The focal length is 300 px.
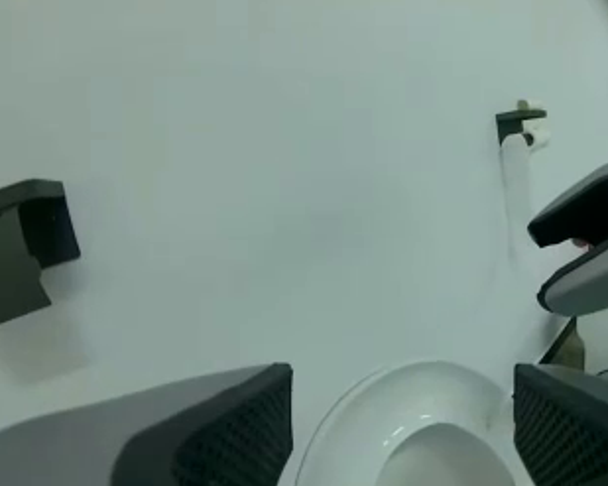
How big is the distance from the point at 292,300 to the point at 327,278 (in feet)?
0.24

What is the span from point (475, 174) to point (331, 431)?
2.237 feet

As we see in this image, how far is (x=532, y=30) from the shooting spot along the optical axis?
0.74 m

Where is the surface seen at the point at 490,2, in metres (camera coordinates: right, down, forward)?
(0.523, -0.769, 0.631)

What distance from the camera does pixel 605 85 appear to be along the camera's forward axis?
3.647ft

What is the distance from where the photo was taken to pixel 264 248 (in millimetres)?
482

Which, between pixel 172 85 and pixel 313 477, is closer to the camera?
pixel 313 477

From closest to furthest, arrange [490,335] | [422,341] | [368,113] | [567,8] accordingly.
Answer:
[368,113], [422,341], [490,335], [567,8]

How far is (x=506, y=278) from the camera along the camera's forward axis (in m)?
0.76

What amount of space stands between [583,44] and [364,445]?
2.07 m

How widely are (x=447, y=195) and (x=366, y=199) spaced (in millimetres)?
231

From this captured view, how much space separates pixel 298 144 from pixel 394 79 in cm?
26.0

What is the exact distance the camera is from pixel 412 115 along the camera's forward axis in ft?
1.85

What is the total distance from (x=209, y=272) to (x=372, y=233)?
294mm

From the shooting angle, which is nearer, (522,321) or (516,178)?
(516,178)

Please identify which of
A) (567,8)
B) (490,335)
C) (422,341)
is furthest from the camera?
(567,8)

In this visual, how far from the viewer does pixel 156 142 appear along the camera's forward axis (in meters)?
0.41

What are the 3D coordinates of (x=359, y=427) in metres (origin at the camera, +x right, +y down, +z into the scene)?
(0.042, 0.173, 0.251)

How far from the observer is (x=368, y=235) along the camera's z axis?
1.811 ft

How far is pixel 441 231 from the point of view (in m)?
0.63

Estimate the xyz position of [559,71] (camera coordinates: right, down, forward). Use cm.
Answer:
(104.7, -76.7, 83.4)

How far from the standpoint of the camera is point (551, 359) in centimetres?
97.0
